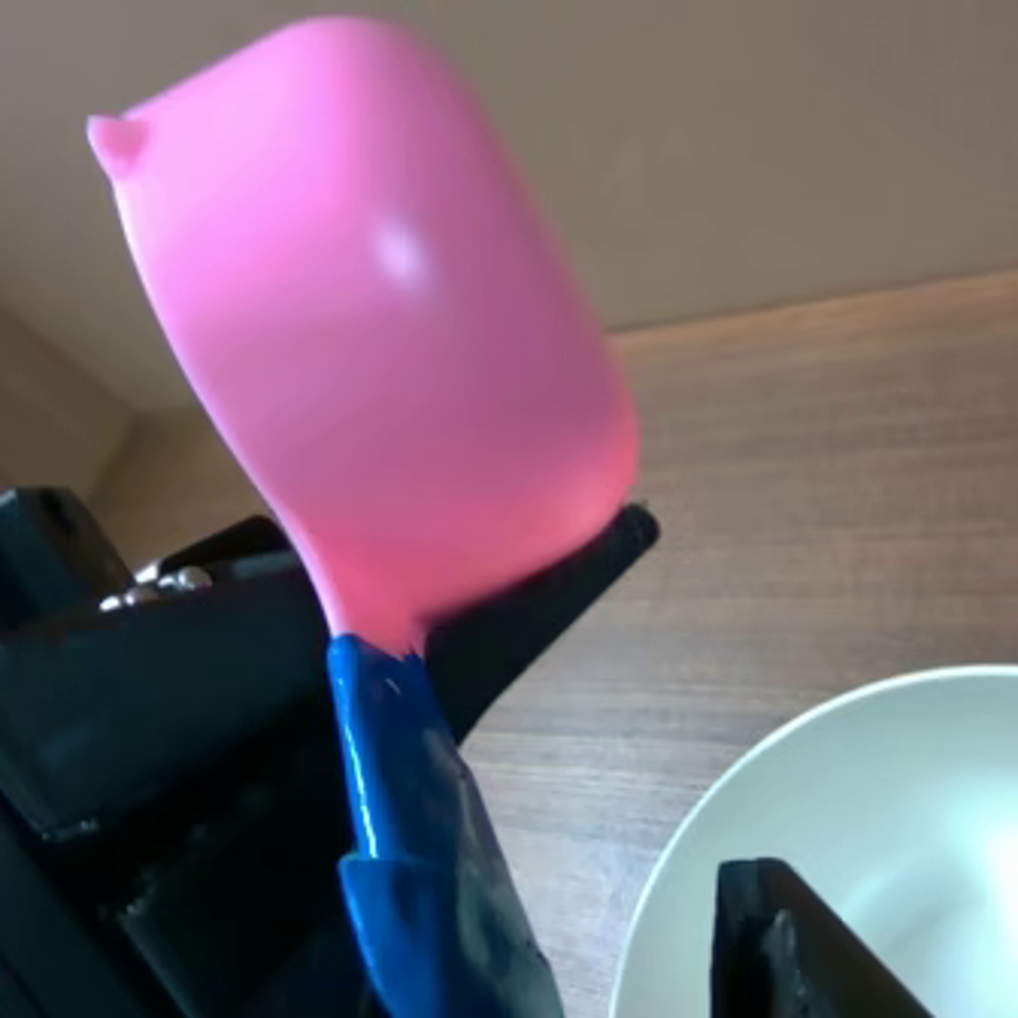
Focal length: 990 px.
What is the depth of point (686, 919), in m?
0.25
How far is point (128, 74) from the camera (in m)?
0.50
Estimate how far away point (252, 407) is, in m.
0.09
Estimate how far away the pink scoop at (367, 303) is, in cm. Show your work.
Actual span ≈ 6.1 cm
Opposite edges: (233, 58), (517, 579)
Span in the image = √((517 - 233)² + (579 - 58)²) = 593 px
Distance from the camera = focal length · actual span / span in the image = 990 · 6.1 / 593 = 10.2 cm
